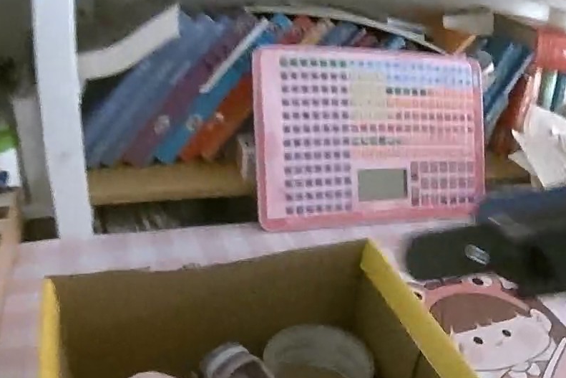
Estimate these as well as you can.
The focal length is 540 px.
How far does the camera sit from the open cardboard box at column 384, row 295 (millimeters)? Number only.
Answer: 382
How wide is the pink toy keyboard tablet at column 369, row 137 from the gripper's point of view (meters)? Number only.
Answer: 0.217
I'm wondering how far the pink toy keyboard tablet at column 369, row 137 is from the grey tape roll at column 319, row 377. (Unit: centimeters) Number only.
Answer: 34.6
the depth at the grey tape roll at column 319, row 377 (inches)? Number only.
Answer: 16.2
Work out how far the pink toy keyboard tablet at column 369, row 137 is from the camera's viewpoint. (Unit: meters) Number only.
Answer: 0.644
